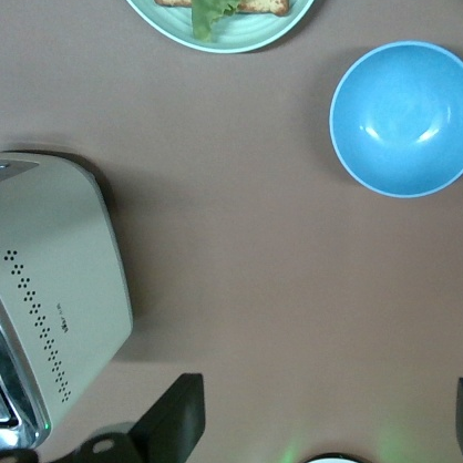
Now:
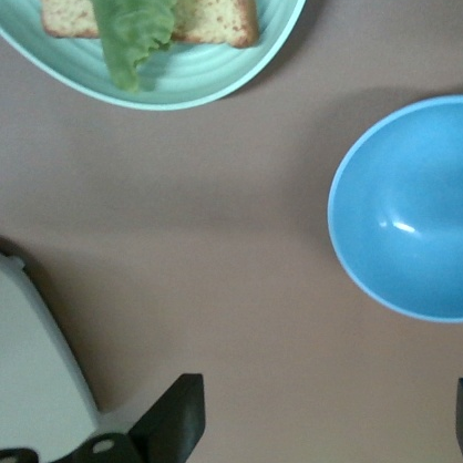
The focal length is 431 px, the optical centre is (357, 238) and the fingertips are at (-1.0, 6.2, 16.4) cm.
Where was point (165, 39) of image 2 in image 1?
[235, 5]
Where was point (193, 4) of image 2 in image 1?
out of view
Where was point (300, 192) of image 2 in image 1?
[308, 117]
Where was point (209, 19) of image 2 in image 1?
out of view
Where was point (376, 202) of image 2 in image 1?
[358, 116]
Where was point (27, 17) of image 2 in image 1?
out of view
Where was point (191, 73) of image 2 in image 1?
[242, 33]
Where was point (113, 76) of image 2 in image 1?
[194, 30]
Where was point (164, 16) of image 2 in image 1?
out of view
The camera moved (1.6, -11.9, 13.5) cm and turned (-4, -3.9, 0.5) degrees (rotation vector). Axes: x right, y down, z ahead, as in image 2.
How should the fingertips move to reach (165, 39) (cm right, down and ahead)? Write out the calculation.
Match in image 1: (235, 5)
Lens distortion: small
Corrected for the turn = (235, 5) rotated by (4, 3.9, -0.5) degrees = (260, -30)
Disparity in x = 260 - 165 = 95 px
Pixels from centre = 260 - 357 = -97 px
Depth = (focal length * move right - pixels from centre * move ahead) / disparity = (431 * 1.6 - (-97) * 13.5) / 95 = (689.6 - (-1309.5)) / 95 = 1999.1 / 95 = 21.0 cm
Right of the camera ~ -9.5 cm
Down from the camera ~ -9.9 cm
From the fingertips = (right, down, depth) - fingertips = (-9.5, -9.9, 21.0) - (-1.0, 6.2, 16.4) = (-8.5, -16.1, 4.6) cm
If I closed now, would that point be between the fingertips? no
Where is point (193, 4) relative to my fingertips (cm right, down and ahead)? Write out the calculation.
Match in image 1: out of view, so can't triangulate
Depth by eye ~ 21.4 cm
Right of the camera ~ -8.3 cm
Down from the camera ~ -11.7 cm
From the fingertips = (right, down, depth) - fingertips = (-8.3, -11.7, 21.4) - (-1.0, 6.2, 16.4) = (-7.3, -17.9, 5.0) cm
If I closed now, would that point be between the fingertips? no
